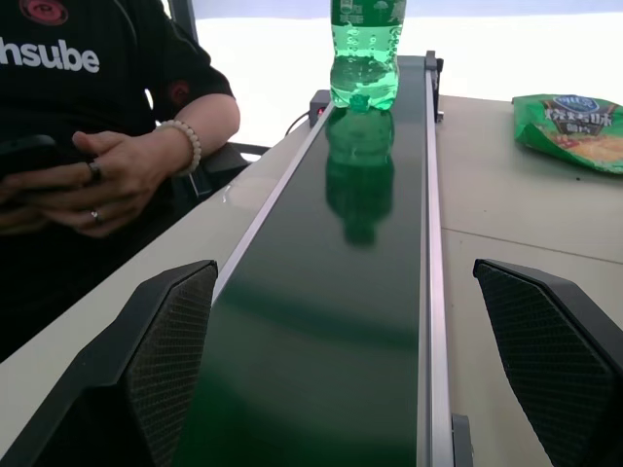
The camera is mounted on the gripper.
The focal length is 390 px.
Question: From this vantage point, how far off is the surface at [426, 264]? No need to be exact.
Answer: 17 centimeters.

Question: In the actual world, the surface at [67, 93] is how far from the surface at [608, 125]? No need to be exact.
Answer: 69 centimeters.

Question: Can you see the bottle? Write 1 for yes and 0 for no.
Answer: 1

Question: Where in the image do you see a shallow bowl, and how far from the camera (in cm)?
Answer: No shallow bowl visible.

